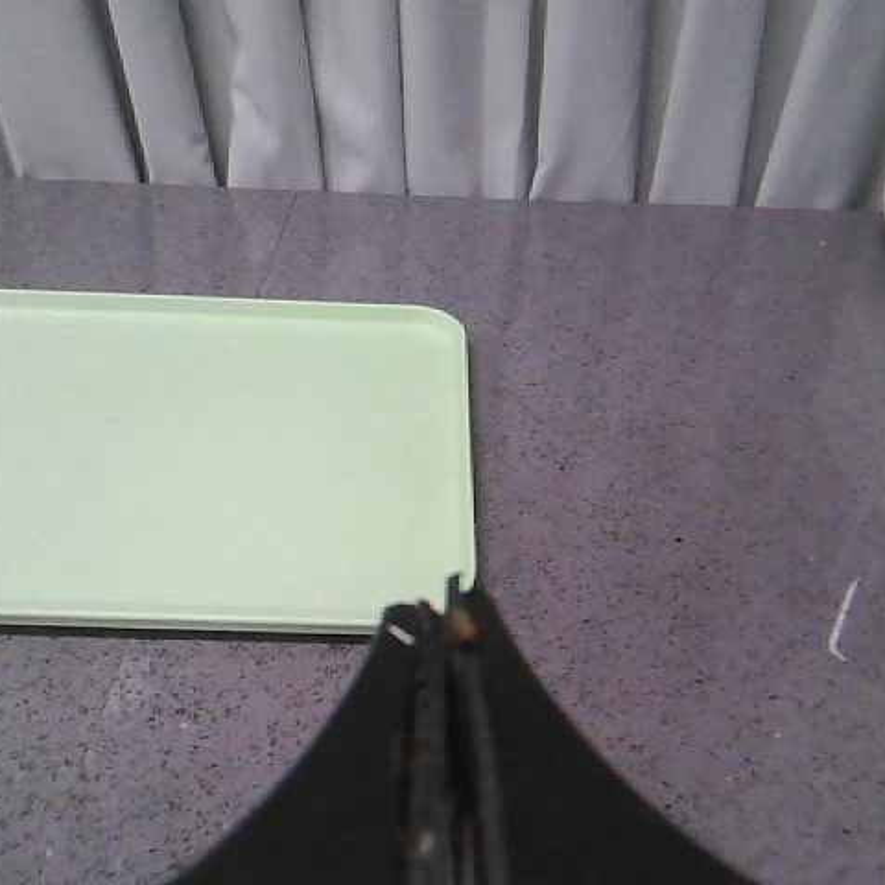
Question: how much to nudge the hand left or right for the tray seen at (91, 460)
Measure in centimetres.
Answer: left: 17.0

Question: What's the range from the camera to the tray seen at (91, 460)? Measure in centimetres.
Answer: 45.1

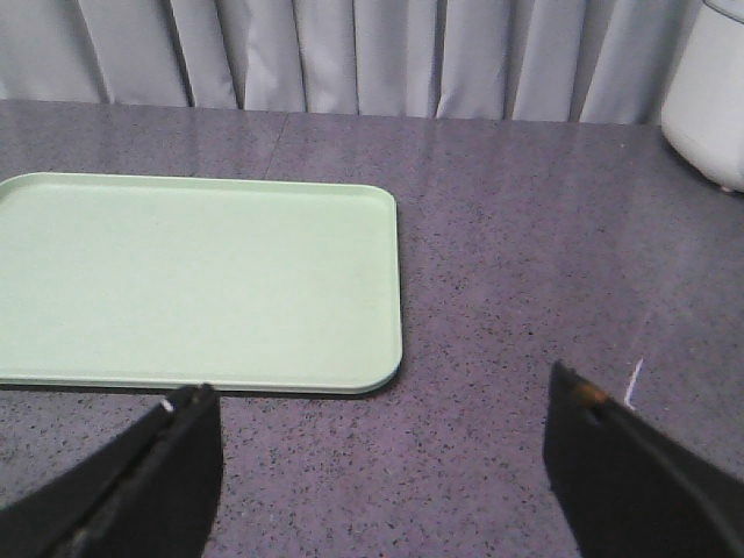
Question: how much to nudge the hand left or right for the tray seen at (143, 281)
Measure in centimetres.
Answer: left: 18.1

Question: What's the range from the camera to the tray seen at (143, 281)? Measure in centimetres.
Answer: 45.0

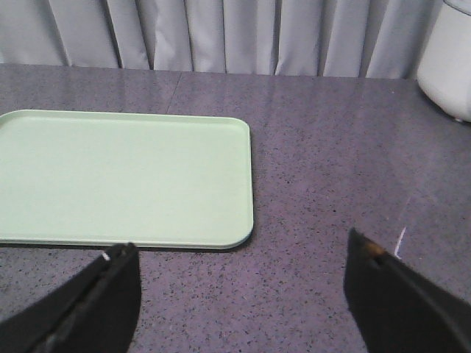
Question: how much to nudge the hand left or right for the tray seen at (89, 178)
Measure in centimetres.
Answer: left: 18.3

Question: What's the range from the camera to the tray seen at (89, 178)? Measure in centimetres.
Answer: 45.1

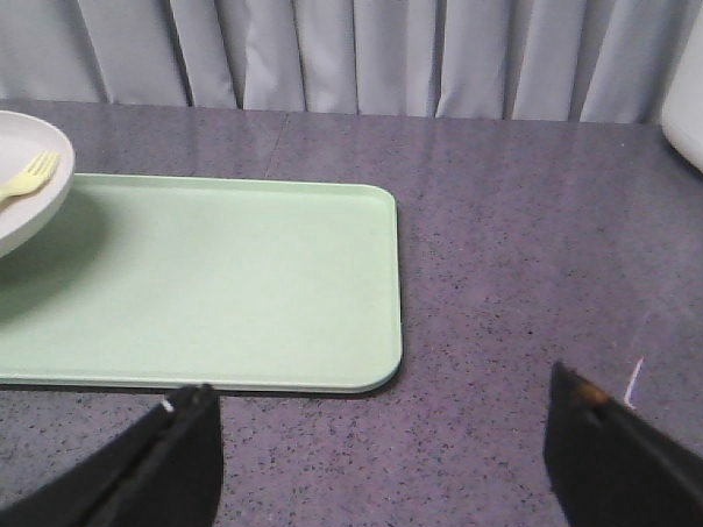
Question: how much to nudge the hand left or right for the light-green tray seen at (161, 282)
Measure in centimetres.
Answer: left: 16.7

Question: What's the range from the camera to the light-green tray seen at (161, 282)? Measure in centimetres.
Answer: 44.9

